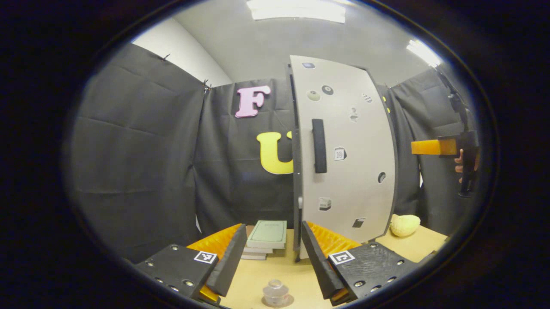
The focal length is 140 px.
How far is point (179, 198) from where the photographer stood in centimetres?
73.9

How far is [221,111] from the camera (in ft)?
3.570

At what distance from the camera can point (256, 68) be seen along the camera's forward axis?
7.338ft

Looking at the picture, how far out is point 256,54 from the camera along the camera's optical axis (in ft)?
6.046

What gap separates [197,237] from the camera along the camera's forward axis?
0.756 meters

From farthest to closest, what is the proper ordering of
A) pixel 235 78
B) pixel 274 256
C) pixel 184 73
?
pixel 235 78
pixel 184 73
pixel 274 256

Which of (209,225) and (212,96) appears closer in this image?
(209,225)

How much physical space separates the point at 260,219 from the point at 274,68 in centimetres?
286.1

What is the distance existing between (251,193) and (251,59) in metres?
2.629

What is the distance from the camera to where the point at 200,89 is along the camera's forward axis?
1111 millimetres

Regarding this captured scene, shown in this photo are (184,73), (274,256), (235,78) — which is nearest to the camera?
(274,256)

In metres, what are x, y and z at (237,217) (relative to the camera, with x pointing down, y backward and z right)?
(0.519, -0.903, -0.274)

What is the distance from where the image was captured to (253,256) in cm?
49.4

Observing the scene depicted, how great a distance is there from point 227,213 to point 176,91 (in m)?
1.188

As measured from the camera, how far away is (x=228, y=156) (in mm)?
978

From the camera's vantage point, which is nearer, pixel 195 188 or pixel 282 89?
pixel 195 188

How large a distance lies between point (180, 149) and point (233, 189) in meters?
0.526

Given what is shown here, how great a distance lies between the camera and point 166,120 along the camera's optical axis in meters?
0.714

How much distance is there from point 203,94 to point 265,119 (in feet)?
2.579

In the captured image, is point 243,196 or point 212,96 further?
point 212,96

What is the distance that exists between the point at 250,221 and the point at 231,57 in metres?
2.928

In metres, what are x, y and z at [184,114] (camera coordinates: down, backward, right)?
(-0.382, -0.899, -0.735)

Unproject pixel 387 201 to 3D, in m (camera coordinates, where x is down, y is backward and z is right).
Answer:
(0.187, -0.349, 0.413)
